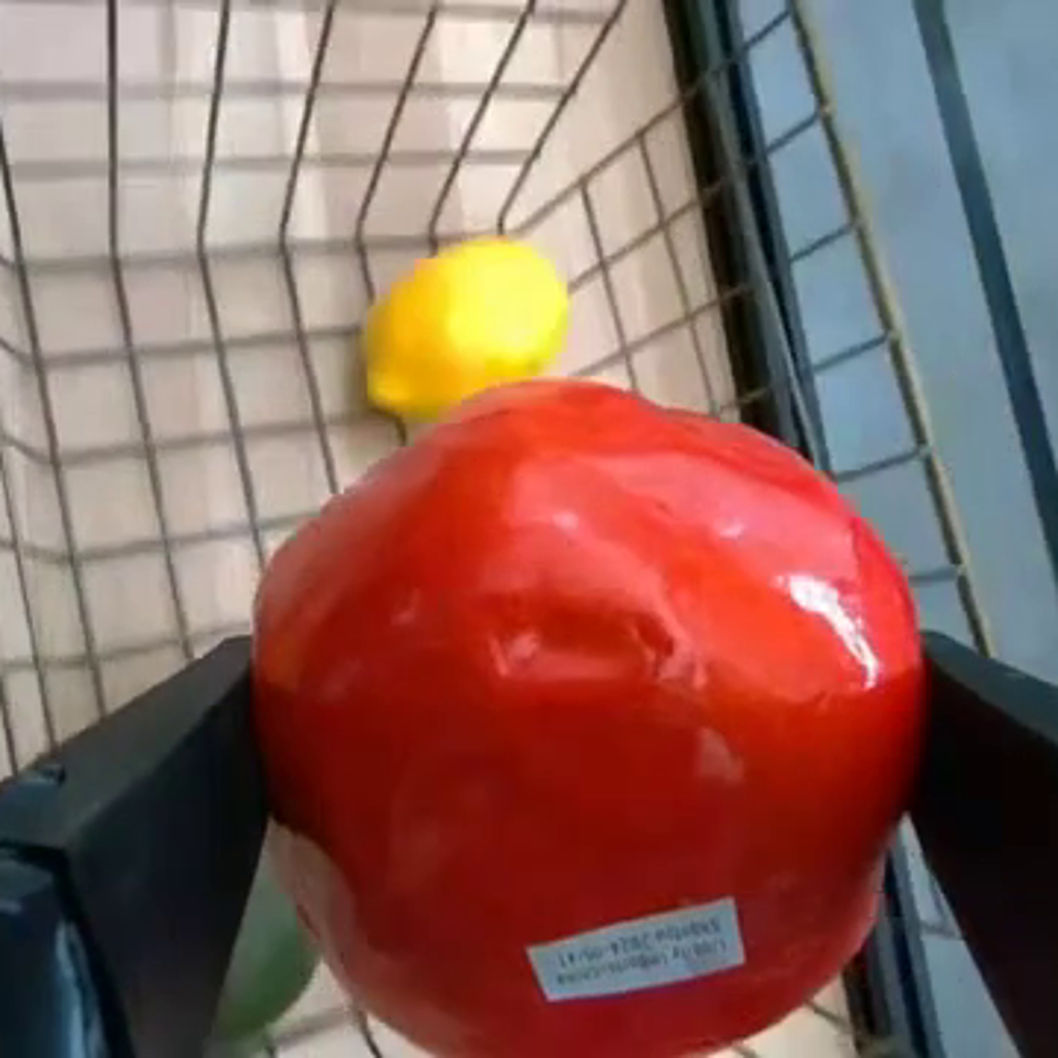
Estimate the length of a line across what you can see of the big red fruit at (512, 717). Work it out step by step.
Actual size ≈ 6.4 cm
Endpoints: (257, 717), (918, 717)
Apparent size = 918 − 257 = 661 px
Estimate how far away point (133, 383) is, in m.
0.28
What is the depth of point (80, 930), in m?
0.07
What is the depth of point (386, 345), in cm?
27.2
